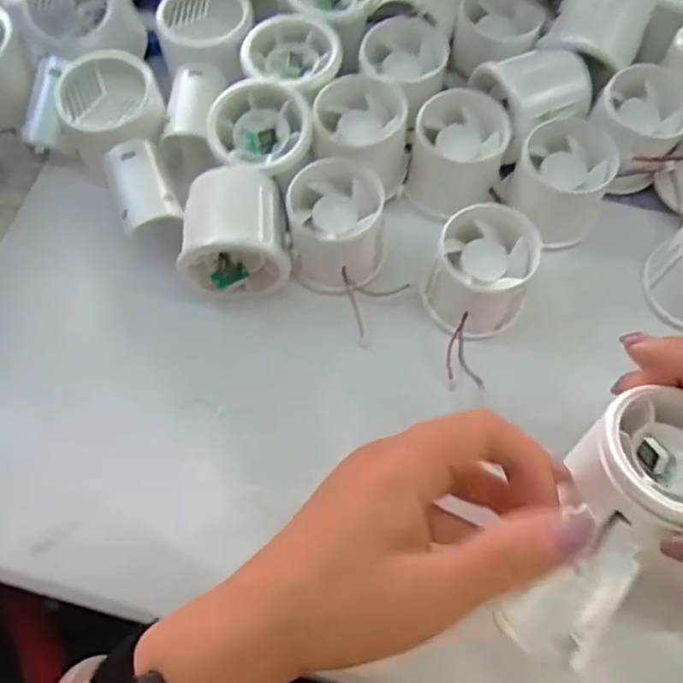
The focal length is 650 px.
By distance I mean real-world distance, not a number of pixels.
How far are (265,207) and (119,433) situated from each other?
137 millimetres

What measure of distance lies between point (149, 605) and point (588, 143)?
33.7 centimetres

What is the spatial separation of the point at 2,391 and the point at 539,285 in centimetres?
29.0

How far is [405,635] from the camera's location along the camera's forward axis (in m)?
0.215

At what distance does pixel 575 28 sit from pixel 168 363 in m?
0.300

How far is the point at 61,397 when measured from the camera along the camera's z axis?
32.4 cm

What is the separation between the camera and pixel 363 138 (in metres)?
0.361

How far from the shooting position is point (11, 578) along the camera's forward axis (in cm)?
31.0

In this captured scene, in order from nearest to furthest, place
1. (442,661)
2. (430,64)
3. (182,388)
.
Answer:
(442,661), (182,388), (430,64)

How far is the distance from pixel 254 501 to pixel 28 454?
0.110 m

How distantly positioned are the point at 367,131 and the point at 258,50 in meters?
0.087

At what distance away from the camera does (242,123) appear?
1.208ft

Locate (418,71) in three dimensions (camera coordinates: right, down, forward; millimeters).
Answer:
(46, -162, 391)

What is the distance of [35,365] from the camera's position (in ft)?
1.073

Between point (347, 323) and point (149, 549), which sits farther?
point (347, 323)

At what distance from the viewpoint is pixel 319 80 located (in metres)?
0.381

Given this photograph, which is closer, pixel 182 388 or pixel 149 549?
pixel 149 549

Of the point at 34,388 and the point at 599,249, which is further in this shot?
the point at 599,249

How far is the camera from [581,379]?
347mm

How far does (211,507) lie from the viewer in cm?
32.7

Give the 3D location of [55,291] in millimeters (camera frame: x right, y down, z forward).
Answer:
(-156, -27, 356)

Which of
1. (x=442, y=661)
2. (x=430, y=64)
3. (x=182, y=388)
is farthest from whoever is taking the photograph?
(x=430, y=64)

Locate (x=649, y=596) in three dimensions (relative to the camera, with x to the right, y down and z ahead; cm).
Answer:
(14.9, 12.4, 31.7)
